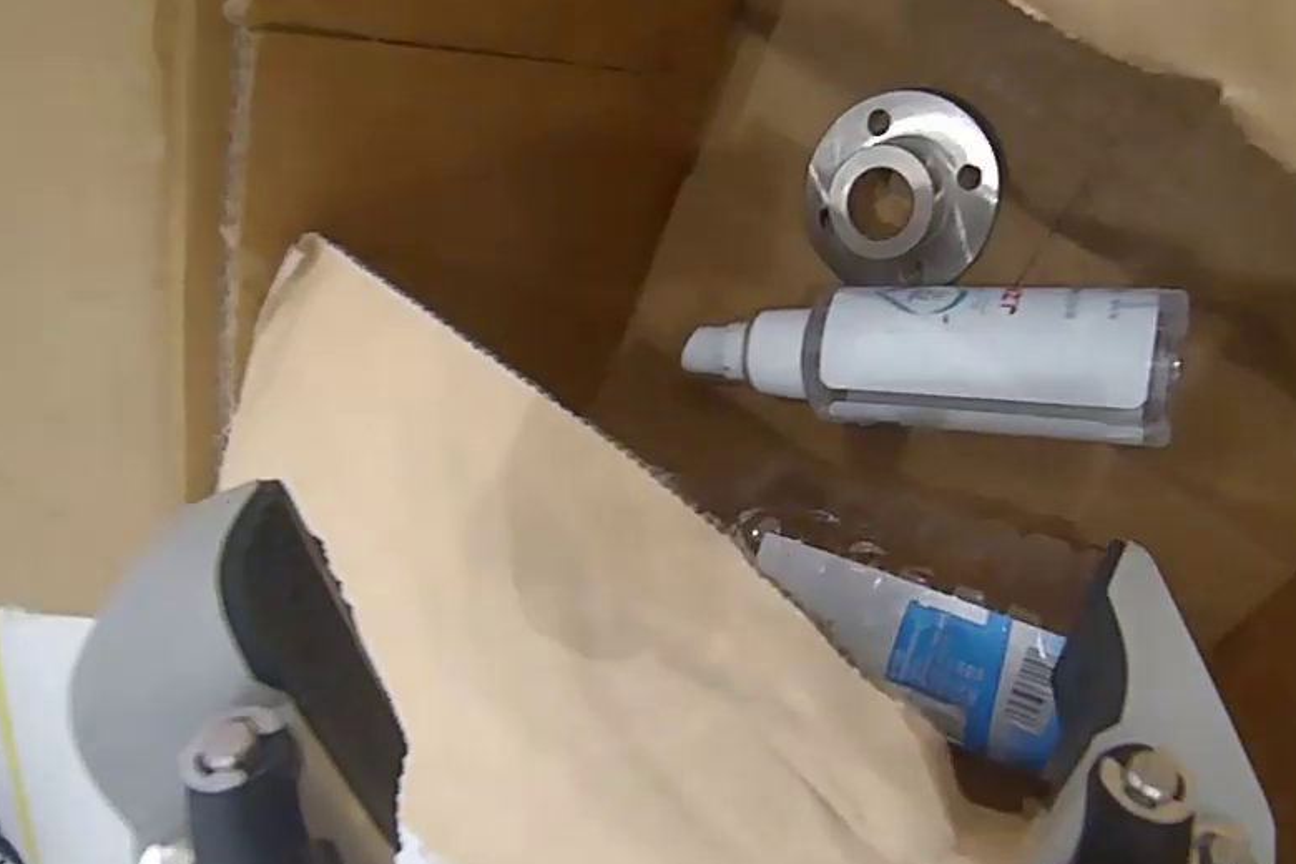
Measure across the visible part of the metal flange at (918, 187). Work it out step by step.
True size ≈ 5.6 cm
Endpoints: (806, 187), (1001, 187)
Size in pixels = 1001 - 806 = 195 px
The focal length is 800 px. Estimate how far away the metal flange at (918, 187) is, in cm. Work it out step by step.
Depth = focal length · true size / size in pixels = 800 · 5.6 / 195 = 23.0 cm
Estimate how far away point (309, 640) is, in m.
0.104
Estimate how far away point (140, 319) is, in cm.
15.9
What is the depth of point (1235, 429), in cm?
21.1
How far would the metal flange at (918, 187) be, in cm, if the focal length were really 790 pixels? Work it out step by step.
Depth = focal length · true size / size in pixels = 790 · 5.6 / 195 = 22.7 cm
